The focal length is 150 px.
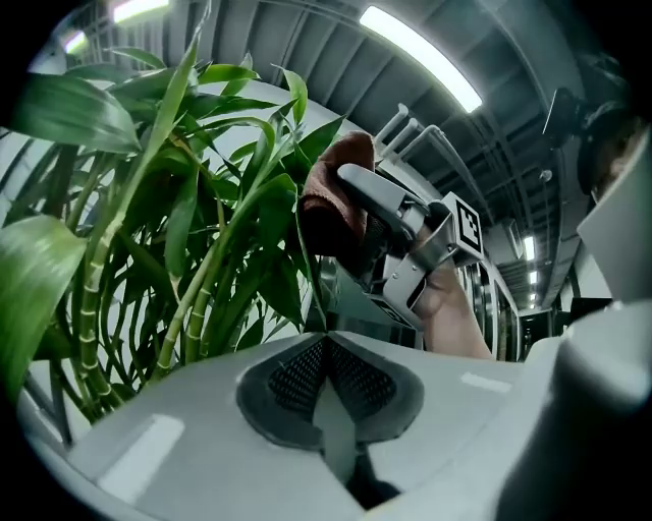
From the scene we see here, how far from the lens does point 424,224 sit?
0.143 meters

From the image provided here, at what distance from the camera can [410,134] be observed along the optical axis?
1053 mm

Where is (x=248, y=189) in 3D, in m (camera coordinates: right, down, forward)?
(-0.090, -0.082, 0.161)

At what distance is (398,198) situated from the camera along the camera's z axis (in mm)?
134

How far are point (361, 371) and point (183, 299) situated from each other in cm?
18.0

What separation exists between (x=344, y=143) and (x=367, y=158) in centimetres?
3.0

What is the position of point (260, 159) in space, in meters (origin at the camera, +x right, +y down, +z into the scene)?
(-0.081, -0.126, 0.165)

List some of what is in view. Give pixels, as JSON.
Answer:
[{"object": "thin pale green leaf strip", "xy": [330, 428]}]

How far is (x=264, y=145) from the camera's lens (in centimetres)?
16.3

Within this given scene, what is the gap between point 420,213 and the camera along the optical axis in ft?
0.458

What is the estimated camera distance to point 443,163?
1.437 metres

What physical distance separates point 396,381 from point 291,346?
2.14 inches

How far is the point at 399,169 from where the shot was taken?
1413 millimetres

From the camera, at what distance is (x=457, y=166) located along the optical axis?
3.805 ft

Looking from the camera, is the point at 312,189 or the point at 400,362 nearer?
the point at 400,362

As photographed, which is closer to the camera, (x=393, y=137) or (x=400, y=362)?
(x=400, y=362)

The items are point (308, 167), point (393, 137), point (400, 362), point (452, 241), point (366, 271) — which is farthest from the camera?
point (393, 137)
